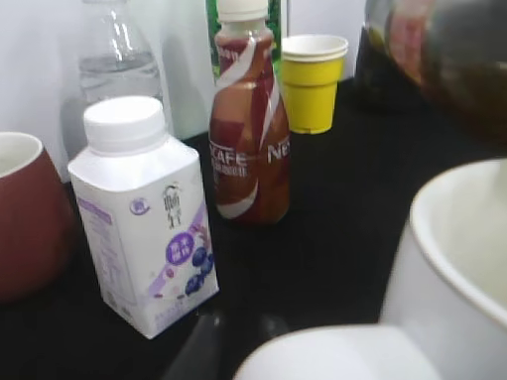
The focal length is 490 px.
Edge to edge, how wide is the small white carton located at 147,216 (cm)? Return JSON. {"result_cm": 6.7}
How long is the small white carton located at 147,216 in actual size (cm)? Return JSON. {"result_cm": 12.5}
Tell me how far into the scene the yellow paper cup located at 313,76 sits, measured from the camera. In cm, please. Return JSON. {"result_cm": 47.2}
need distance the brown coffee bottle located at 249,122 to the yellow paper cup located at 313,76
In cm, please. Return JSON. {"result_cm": 18.4}
